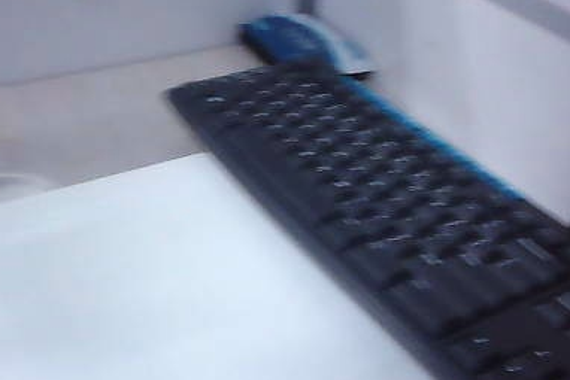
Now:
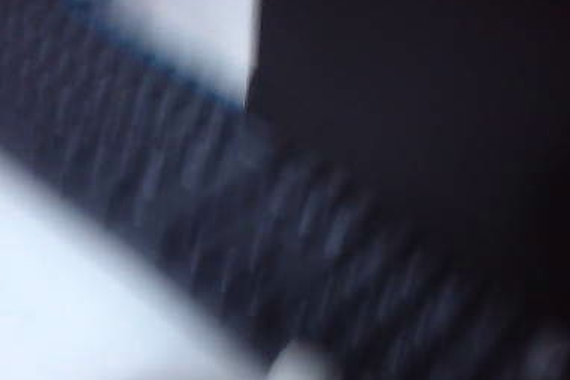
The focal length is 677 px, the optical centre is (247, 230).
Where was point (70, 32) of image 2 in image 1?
[344, 133]
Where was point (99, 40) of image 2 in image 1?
[371, 146]
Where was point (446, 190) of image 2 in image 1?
out of view
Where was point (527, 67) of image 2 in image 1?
out of view
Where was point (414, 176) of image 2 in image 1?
out of view
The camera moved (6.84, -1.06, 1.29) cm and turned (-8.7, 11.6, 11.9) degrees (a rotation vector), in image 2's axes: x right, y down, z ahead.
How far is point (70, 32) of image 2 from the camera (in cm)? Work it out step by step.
In image 1: (344, 133)
Lens distortion: small
With the camera's turn undone = (344, 133) rotated by (8.7, -11.6, -11.9) degrees = (174, 22)
Shift in x = 174 - 70 = 104 px
Pixels from centre = 174 - 247 = -73 px
Depth = (focal length * move right - pixels from centre * move ahead) / shift = (677 * 6.84 - (-73) * 1.29) / 104 = (4630.68 - (-94.17)) / 104 = 4724.85 / 104 = 45.4 cm
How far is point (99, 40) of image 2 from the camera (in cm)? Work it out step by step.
In image 1: (371, 146)
Lens distortion: small
With the camera's turn undone = (371, 146) rotated by (8.7, -11.6, -11.9) degrees = (204, 31)
Shift in x = 204 - 99 = 105 px
Pixels from centre = 204 - 247 = -43 px
Depth = (focal length * move right - pixels from centre * move ahead) / shift = (677 * 6.84 - (-43) * 1.29) / 105 = (4630.68 - (-55.47)) / 105 = 4686.15 / 105 = 44.6 cm
